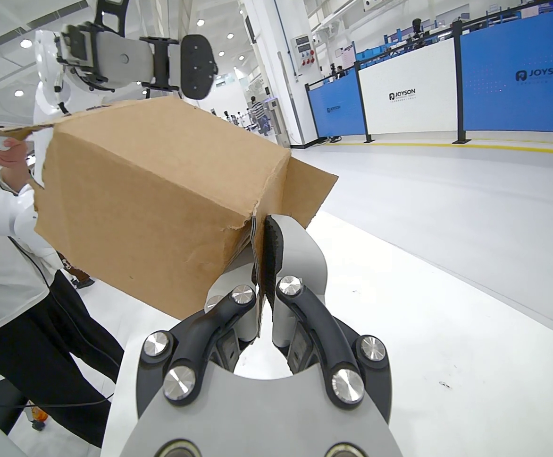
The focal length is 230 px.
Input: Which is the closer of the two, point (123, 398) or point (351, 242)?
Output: Point (123, 398), I think.
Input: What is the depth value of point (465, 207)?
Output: Looks like 163 cm.
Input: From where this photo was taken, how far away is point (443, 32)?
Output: Looks like 225 cm.
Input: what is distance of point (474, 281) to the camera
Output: I'd estimate 112 cm.
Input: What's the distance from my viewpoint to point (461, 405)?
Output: It's about 22 cm away.
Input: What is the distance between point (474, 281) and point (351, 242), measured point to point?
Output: I get 105 cm.
